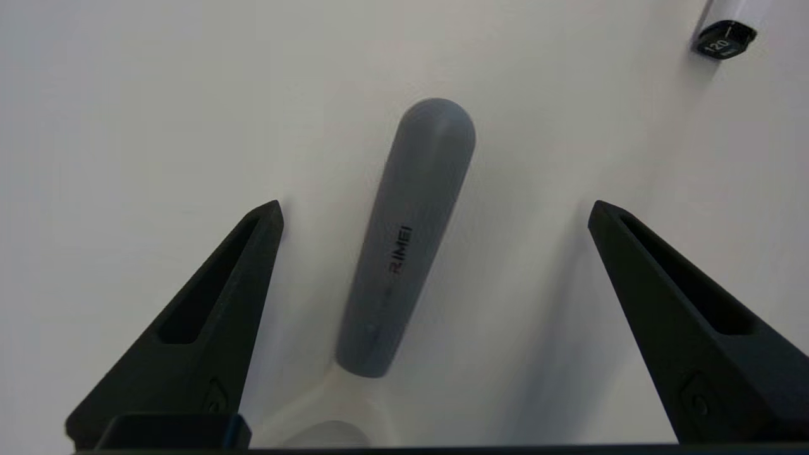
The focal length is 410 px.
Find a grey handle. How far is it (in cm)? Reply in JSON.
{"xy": [433, 143], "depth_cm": 11.1}
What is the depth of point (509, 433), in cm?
14.3
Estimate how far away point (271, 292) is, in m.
0.136
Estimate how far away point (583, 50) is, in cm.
13.5
